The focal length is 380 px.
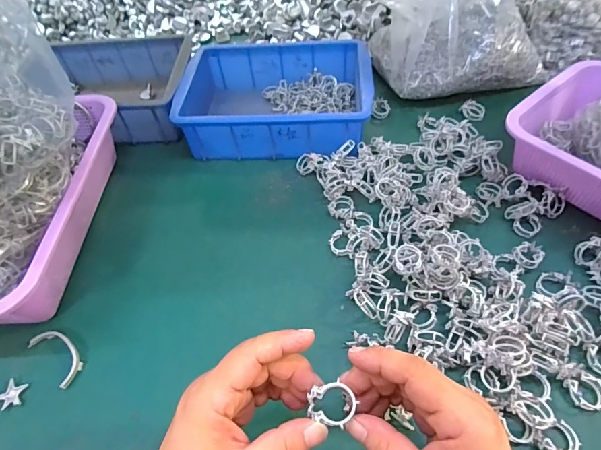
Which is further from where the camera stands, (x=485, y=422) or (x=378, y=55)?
(x=378, y=55)

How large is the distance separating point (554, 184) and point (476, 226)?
93mm

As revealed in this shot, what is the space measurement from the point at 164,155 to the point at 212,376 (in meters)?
0.37

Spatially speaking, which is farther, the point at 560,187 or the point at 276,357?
the point at 560,187

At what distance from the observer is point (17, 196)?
1.068ft

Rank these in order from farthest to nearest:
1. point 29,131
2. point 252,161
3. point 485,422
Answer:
1. point 252,161
2. point 29,131
3. point 485,422

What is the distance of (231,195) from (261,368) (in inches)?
10.79

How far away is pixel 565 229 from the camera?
39.8cm

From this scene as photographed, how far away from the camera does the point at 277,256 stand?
1.333 ft

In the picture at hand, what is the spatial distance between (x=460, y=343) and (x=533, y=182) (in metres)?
0.22

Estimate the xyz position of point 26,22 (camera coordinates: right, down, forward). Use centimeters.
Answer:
(-47.3, -35.0, 65.2)

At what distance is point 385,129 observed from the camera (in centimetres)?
52.5

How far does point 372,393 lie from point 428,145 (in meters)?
0.32

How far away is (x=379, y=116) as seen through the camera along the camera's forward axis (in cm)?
52.9

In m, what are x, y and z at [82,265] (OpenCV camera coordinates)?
(-0.236, 0.043, 0.409)

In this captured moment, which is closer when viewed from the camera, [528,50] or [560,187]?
[560,187]

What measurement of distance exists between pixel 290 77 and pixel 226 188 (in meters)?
0.21

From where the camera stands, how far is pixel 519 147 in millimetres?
414

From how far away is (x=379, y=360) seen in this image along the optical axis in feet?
0.71

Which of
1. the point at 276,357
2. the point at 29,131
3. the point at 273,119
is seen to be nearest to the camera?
the point at 276,357

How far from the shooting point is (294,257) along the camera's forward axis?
1.321ft

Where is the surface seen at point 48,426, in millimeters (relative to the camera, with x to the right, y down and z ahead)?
(-210, 169, 316)

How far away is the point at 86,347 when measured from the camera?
353 millimetres
